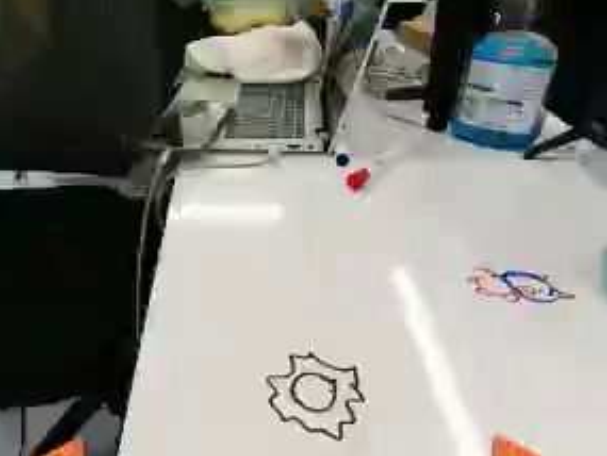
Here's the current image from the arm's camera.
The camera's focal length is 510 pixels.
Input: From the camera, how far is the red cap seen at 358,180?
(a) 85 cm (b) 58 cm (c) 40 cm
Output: (b)
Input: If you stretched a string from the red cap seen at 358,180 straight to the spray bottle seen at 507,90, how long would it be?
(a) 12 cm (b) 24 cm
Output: (b)
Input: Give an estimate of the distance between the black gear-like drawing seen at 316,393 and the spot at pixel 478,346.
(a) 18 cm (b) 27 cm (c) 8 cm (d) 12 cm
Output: (d)
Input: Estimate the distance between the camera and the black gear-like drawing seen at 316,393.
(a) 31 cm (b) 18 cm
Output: (a)
